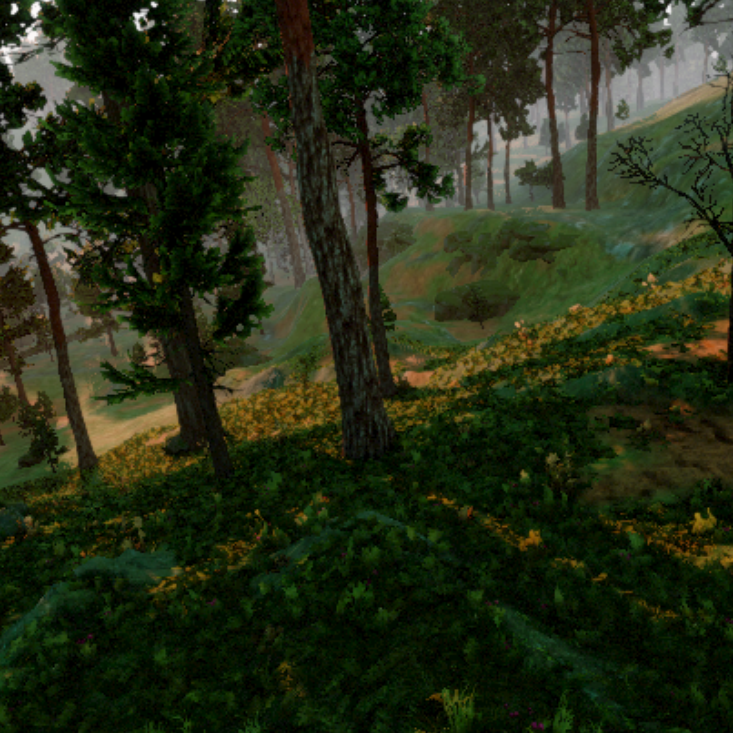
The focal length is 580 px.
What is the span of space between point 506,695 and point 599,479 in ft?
20.4

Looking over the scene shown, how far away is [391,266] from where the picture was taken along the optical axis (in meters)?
64.8

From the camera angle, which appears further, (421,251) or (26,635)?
(421,251)

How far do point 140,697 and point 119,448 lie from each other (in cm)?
3191

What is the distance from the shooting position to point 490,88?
61.6 m

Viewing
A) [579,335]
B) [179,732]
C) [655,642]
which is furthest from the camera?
[579,335]

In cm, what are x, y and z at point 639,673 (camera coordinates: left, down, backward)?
(-259, 289, -596)

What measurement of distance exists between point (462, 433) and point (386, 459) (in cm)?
190

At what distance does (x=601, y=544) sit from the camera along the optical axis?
8430mm

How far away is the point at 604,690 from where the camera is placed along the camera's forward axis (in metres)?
5.47

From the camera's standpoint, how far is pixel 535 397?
49.2ft

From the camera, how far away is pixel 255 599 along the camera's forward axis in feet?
25.6

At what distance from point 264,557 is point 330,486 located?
370cm

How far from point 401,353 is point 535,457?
79.4ft

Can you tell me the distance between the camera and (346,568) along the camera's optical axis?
6961mm

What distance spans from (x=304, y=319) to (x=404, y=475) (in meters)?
49.8

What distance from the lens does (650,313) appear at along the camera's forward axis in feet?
58.5

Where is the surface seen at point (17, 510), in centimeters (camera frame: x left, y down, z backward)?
(1065, 430, -1799)

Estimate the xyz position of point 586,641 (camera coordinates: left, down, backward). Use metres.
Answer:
(-2.24, 2.77, -6.35)

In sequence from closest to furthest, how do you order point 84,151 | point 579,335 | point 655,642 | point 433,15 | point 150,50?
point 655,642
point 150,50
point 579,335
point 84,151
point 433,15

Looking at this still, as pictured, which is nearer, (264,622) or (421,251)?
(264,622)

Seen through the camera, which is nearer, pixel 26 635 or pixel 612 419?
pixel 26 635

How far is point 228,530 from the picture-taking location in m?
11.9
